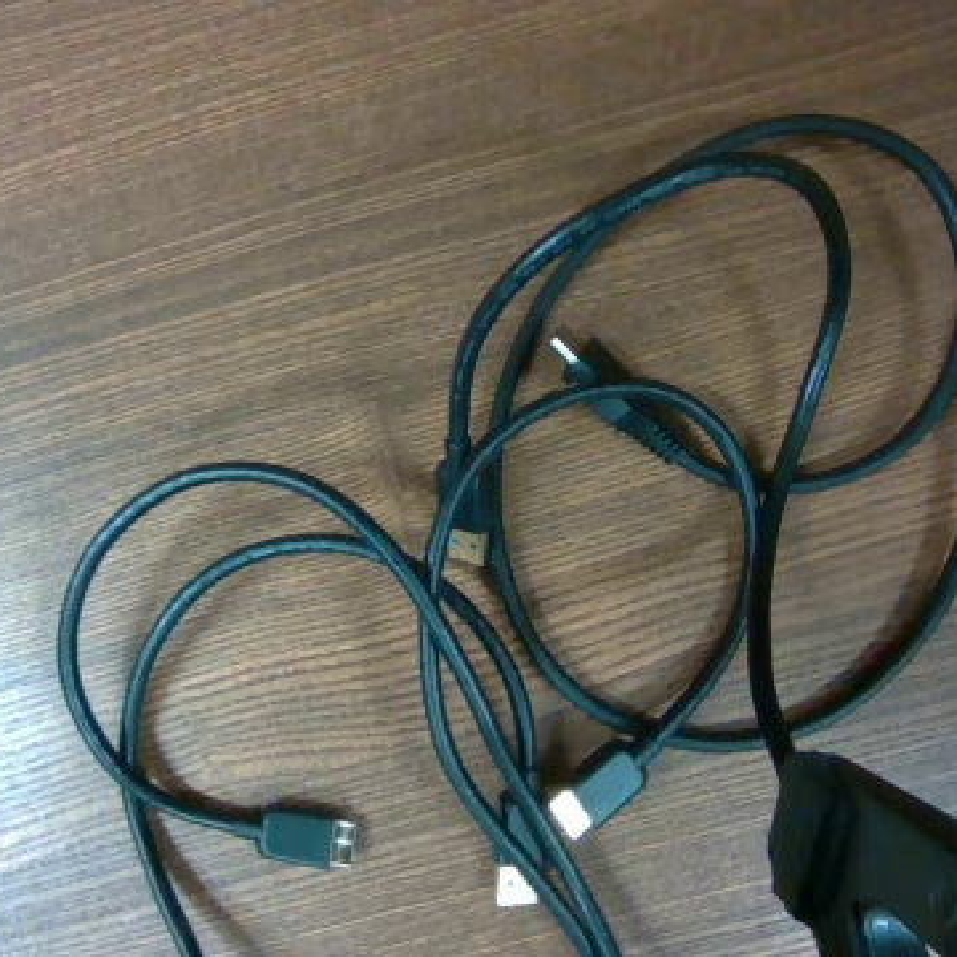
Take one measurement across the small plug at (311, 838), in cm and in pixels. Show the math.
True span ≈ 2.6 cm
Edge pixels: (263, 831), (355, 845)
Span in pixels = sqrt((355 - 263)^2 + (845 - 831)^2) = 93 px
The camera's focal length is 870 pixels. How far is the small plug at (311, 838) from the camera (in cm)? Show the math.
Distance = focal length * true span / span in pixels = 870 * 2.6 / 93 = 24.3 cm
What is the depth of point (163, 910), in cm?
24.4
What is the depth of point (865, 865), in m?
0.08
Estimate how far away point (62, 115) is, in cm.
29.2
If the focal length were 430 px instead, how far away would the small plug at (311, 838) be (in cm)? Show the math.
Distance = focal length * true span / span in pixels = 430 * 2.6 / 93 = 12.0 cm
